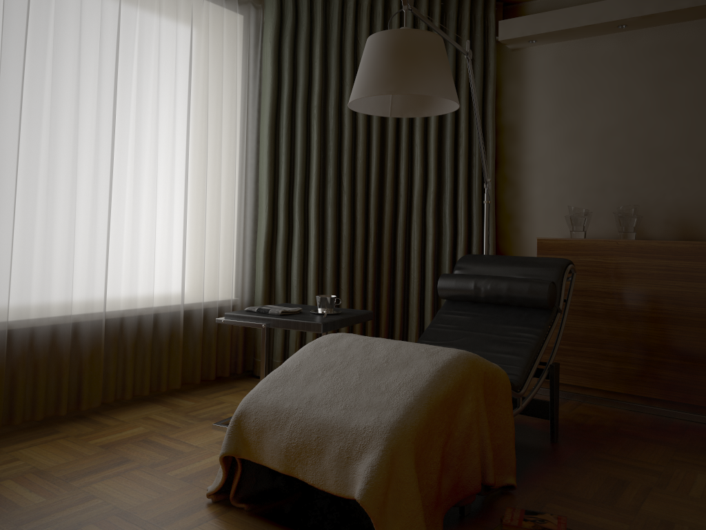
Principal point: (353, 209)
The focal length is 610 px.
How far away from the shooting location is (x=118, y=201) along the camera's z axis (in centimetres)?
302

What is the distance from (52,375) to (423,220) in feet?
7.54

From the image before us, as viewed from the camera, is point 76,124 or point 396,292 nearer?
point 76,124

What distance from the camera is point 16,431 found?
2.64 meters

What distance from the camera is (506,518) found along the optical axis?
1.77 meters

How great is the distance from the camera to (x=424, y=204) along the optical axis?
3.98 metres

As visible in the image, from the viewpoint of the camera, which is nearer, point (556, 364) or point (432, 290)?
point (556, 364)

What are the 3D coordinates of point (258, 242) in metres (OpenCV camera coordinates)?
(-0.58, 0.20, 3.75)

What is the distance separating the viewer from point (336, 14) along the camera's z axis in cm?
380

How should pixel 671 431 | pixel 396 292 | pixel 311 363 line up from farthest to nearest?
1. pixel 396 292
2. pixel 671 431
3. pixel 311 363

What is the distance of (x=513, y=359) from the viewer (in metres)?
2.57

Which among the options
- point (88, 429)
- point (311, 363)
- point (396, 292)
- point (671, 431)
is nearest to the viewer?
point (311, 363)

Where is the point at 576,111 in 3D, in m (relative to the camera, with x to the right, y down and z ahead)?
(1.42, -0.63, 3.87)

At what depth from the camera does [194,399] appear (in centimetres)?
320

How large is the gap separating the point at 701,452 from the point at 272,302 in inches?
92.7

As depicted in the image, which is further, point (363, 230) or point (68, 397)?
point (363, 230)

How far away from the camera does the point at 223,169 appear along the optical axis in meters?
3.59

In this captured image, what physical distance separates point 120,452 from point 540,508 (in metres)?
1.60

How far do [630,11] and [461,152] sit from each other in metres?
1.25

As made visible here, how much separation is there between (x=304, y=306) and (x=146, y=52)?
1.54 m

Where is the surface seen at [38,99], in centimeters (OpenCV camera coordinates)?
(-139, -49, 269)

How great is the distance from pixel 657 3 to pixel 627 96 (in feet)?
1.79

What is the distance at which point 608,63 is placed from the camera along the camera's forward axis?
3770 mm
